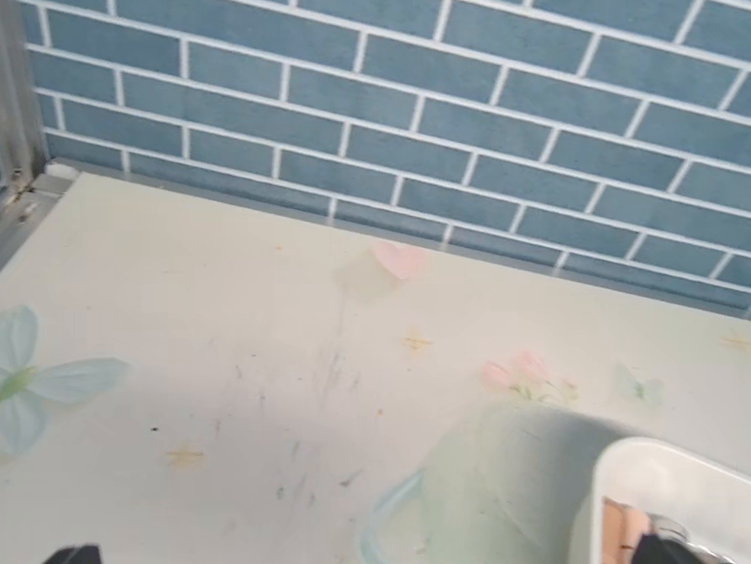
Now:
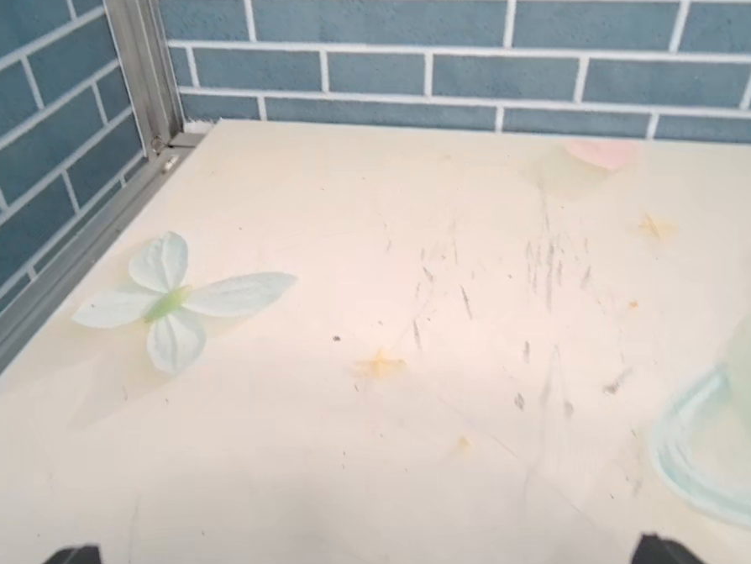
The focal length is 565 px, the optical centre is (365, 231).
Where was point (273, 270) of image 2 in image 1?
[111, 358]
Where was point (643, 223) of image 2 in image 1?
[410, 334]
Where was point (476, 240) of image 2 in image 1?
[282, 341]
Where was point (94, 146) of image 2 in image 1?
out of view
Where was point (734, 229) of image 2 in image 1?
[471, 346]
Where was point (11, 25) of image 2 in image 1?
out of view
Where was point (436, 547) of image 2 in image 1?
out of view
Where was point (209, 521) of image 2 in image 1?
out of view
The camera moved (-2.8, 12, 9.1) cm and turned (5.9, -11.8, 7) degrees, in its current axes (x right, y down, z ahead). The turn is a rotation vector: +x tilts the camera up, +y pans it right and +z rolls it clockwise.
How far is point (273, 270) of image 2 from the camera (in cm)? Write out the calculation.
Match in image 1: (111, 358)
Lens distortion: small, but non-square pixels can throw off triangulation
Estimated depth ≈ 32.2 cm
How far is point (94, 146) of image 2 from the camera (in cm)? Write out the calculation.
Match in image 1: out of view, so can't triangulate
Estimated depth ≈ 45.2 cm
